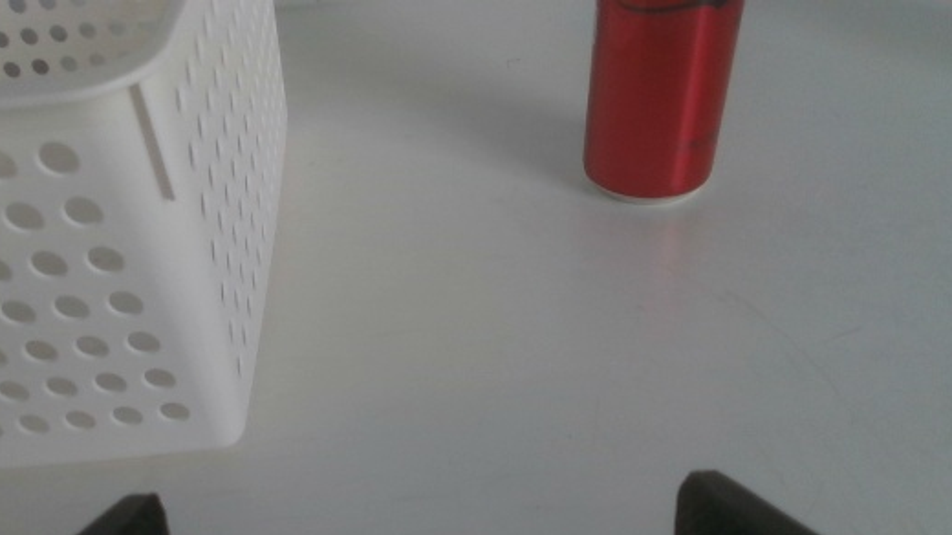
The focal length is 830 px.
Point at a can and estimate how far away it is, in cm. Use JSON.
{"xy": [661, 96], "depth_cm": 33.1}
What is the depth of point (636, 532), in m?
0.248
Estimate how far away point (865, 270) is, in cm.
32.6
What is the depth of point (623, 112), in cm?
34.1
